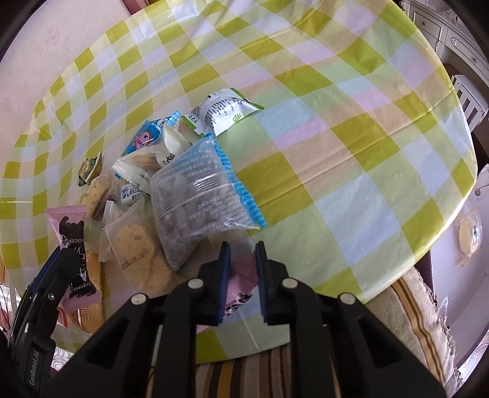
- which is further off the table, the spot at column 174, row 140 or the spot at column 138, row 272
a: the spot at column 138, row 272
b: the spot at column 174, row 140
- b
